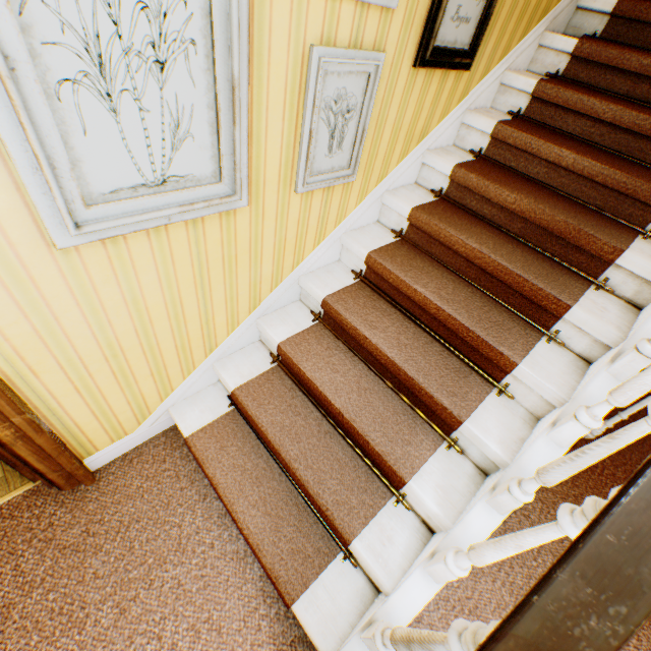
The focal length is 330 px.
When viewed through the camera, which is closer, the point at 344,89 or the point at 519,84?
the point at 344,89

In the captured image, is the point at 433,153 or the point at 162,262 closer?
the point at 162,262

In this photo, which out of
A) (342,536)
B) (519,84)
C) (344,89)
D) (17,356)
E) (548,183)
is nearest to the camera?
(17,356)

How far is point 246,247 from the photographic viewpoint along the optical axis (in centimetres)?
173

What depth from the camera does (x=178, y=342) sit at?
1833 mm

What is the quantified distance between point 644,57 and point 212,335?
3181 millimetres

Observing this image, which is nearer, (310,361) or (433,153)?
(310,361)

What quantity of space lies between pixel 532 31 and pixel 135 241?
2896 mm

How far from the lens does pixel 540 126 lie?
2273 millimetres

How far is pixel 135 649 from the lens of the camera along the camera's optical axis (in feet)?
5.13

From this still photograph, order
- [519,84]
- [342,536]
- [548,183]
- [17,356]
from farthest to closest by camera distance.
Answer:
1. [519,84]
2. [548,183]
3. [342,536]
4. [17,356]

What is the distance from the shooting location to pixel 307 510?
6.15ft

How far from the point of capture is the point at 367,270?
2.21 metres

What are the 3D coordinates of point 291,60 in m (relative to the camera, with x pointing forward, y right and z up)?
(1.26, -0.13, 1.03)

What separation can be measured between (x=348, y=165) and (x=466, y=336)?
3.81 feet

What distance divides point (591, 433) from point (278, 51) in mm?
3493

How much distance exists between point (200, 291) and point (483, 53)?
7.41 feet

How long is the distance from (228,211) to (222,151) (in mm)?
257

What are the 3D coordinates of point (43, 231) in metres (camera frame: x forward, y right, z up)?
(1.07, -0.93, 0.31)

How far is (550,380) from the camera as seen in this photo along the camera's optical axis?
5.32 ft

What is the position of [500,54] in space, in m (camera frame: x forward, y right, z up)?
(2.16, 1.16, 1.80)

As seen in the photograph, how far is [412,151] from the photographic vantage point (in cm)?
218

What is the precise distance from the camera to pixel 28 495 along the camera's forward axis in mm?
1895
